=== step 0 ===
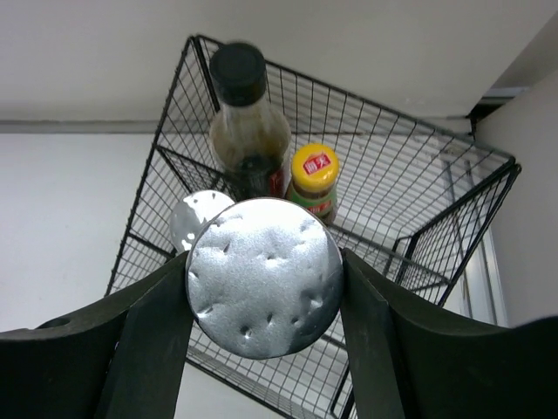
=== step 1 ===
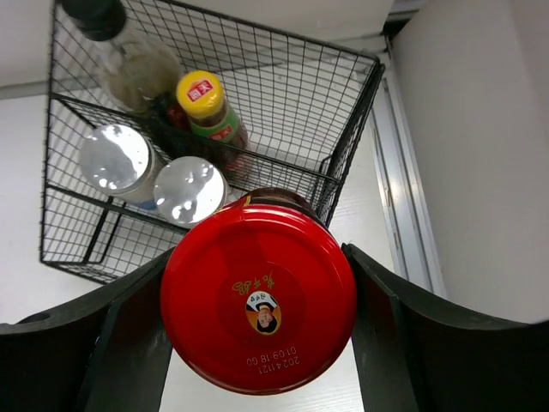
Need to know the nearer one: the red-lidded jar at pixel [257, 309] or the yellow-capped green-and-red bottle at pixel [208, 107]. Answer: The red-lidded jar.
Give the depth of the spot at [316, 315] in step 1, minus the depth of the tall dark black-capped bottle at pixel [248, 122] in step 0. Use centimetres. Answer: -11.9 centimetres.
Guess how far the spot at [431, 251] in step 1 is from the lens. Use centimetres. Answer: 45.7 centimetres.
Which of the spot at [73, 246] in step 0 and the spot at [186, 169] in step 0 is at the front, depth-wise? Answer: The spot at [186, 169] in step 0.
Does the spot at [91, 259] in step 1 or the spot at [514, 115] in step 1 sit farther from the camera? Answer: The spot at [91, 259] in step 1.
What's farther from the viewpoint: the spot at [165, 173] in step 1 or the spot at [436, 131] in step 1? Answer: The spot at [436, 131] in step 1.
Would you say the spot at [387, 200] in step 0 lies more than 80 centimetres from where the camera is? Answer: No.
